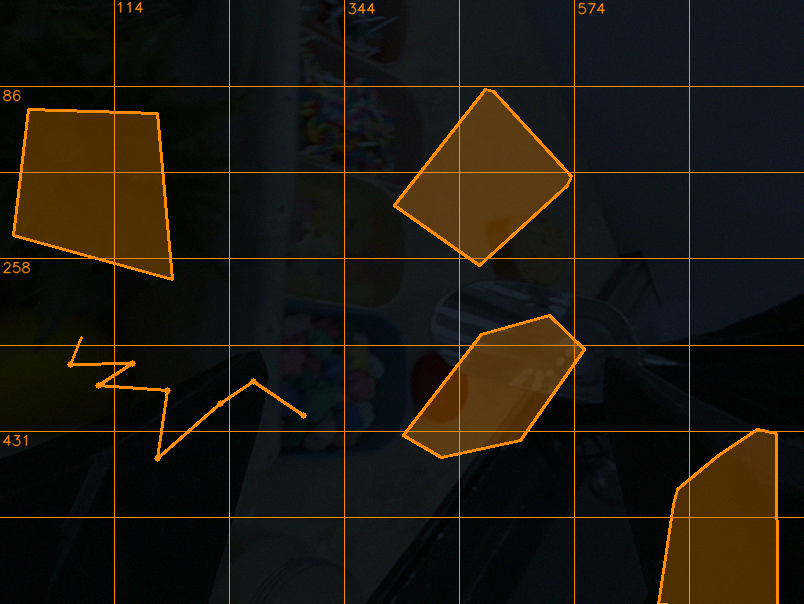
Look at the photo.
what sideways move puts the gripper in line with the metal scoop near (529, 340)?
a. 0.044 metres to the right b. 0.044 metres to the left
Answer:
a. 0.044 metres to the right
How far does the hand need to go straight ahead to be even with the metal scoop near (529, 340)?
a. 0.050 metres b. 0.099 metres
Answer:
b. 0.099 metres
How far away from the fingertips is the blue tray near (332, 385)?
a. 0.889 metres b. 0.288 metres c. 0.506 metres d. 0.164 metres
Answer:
b. 0.288 metres
